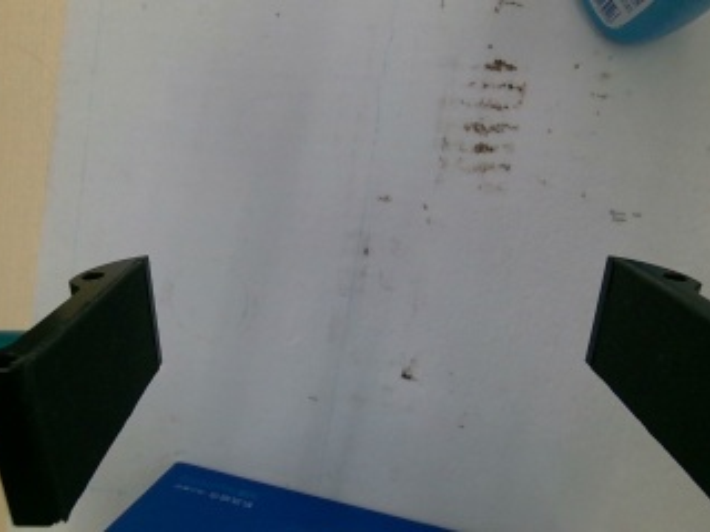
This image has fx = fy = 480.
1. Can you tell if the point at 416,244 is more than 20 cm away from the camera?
Yes
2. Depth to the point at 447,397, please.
Around 28.1 cm.
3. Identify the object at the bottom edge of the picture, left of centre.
It is a flat, dark blue item with a straight edge and small pale printing, possibly a box or a book.
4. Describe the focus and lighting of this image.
Slightly soft focus, dim and uneven lighting.
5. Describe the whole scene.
Two black gripper fingers reach in from the left and right over a whitish surface marked with brown and dark stains. Part of a blue container with a white label shows at the top right, and a dark blue flat item shows at the bottom. A strip of pale tan surface runs along the left edge, where a bit of something teal is also visible.
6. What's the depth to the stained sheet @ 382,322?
About 28.2 cm from the camera.
